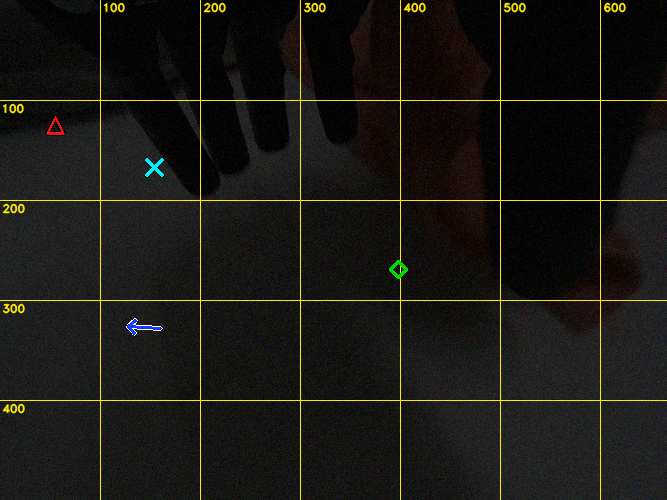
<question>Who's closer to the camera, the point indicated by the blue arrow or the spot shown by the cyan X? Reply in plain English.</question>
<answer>From the camera's viewpoint, the closer of the point indicated by the blue arrow and the spot shown by the cyan X is the point indicated by the blue arrow.</answer>
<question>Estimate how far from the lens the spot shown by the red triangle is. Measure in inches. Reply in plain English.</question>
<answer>The scene depth at the spot shown by the red triangle is 13.0 inches.</answer>
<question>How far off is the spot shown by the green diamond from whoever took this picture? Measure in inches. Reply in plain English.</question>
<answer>The z-distance from the camera to the spot shown by the green diamond is 8.3 inches.</answer>
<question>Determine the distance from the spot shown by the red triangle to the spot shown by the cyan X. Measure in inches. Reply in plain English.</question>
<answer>From the spot shown by the red triangle to the spot shown by the cyan X it is 5.2 inches.</answer>
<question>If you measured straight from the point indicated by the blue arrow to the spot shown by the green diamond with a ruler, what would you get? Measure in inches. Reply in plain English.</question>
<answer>The distance from the point indicated by the blue arrow to the spot shown by the green diamond is 5.5 inches.</answer>
